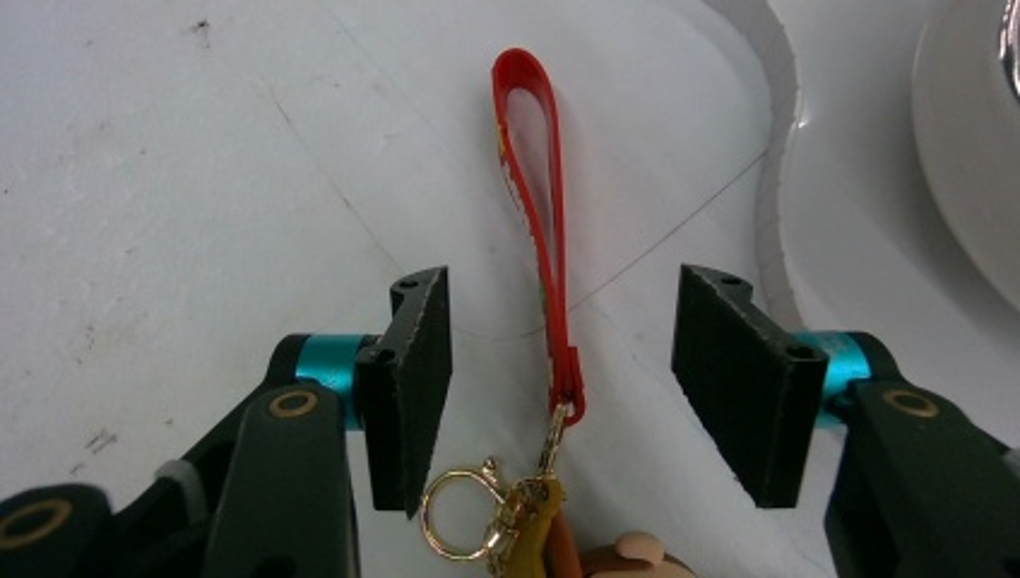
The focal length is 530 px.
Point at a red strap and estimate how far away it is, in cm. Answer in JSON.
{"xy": [518, 75], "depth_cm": 16.3}
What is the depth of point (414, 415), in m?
0.076
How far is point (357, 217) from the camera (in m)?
0.163
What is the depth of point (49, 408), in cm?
15.6
